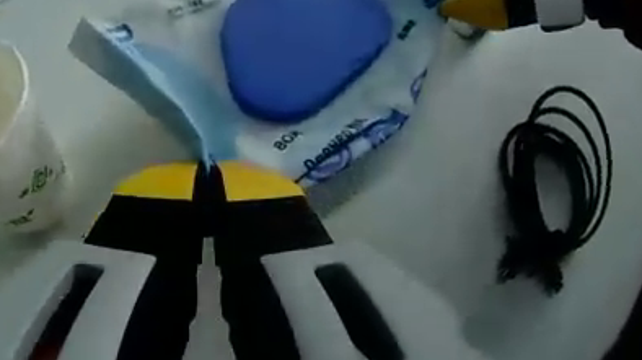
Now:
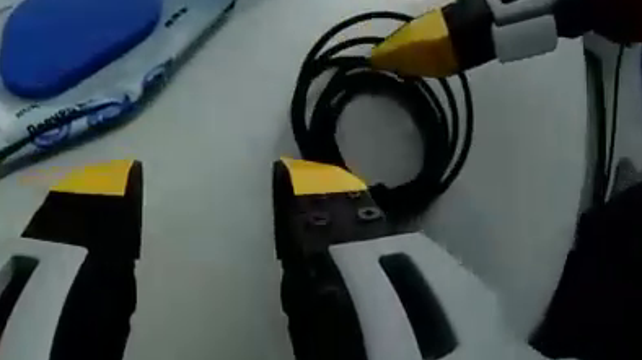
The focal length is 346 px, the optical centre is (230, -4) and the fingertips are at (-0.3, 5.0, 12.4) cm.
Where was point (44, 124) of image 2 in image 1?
[322, 154]
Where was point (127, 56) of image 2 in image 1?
[375, 74]
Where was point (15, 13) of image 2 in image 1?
[230, 14]
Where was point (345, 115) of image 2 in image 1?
[534, 169]
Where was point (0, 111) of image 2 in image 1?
[248, 141]
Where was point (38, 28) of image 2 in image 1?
[265, 33]
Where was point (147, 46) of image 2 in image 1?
[389, 59]
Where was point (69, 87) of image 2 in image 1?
[320, 107]
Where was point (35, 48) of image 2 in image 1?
[270, 57]
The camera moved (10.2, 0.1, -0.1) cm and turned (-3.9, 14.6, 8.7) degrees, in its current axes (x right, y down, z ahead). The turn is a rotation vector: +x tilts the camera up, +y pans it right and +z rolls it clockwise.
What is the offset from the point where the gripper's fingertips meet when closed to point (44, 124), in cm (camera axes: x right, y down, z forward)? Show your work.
Match in image 1: (322, 154)
Lens distortion: too large to triangulate
Depth by eye ≈ 14.8 cm
Right of the camera ≈ -9.4 cm
Down from the camera ≈ 6.5 cm
Offset = (right, down, depth) − fingertips = (-9.4, 6.5, 14.8) − (-0.3, 5.0, 12.4) = (-9.1, 1.5, 2.4) cm
Would closing now pinch that exact spot? no
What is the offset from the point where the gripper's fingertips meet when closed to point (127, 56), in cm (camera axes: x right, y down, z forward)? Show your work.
Match in image 1: (375, 74)
Lens distortion: too large to triangulate
Depth by eye ≈ 18.7 cm
Right of the camera ≈ -5.8 cm
Down from the camera ≈ 3.4 cm
Offset = (right, down, depth) − fingertips = (-5.8, 3.4, 18.7) − (-0.3, 5.0, 12.4) = (-5.5, -1.6, 6.3) cm
Would closing now pinch that exact spot? no
